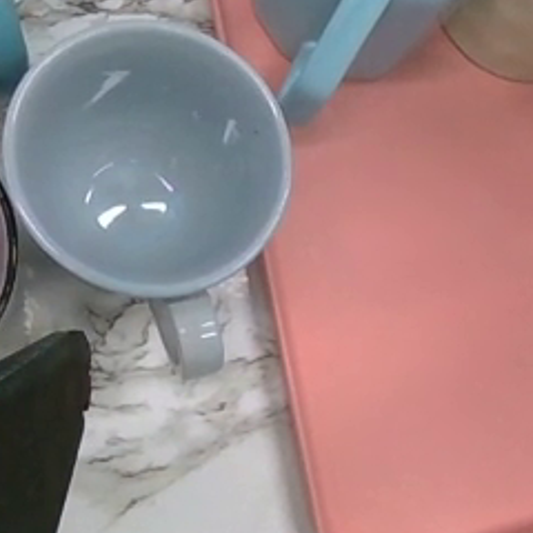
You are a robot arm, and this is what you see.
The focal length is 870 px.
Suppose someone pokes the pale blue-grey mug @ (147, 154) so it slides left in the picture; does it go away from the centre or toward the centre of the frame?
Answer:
away from the centre
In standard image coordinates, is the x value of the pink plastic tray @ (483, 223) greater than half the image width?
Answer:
yes
